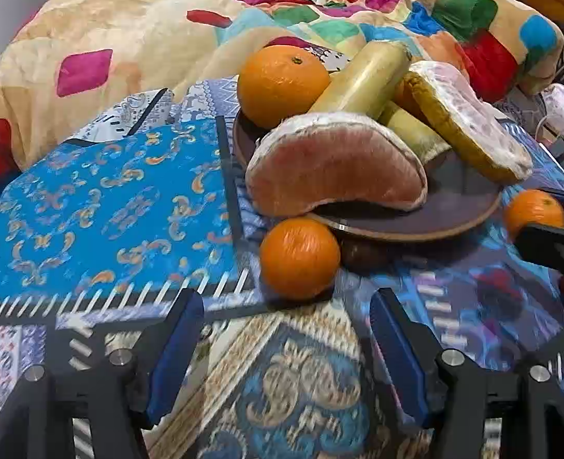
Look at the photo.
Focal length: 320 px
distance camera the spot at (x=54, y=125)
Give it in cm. The camera is 35.9cm from the spot at (x=54, y=125).
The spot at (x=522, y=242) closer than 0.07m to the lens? Nope
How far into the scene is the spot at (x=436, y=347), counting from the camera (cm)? Estimated at 8.2cm.
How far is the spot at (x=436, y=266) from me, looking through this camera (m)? It's roughly 0.164m from the lens.
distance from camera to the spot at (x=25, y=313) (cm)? It's about 13.4cm away.
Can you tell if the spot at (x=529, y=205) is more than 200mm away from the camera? Nope
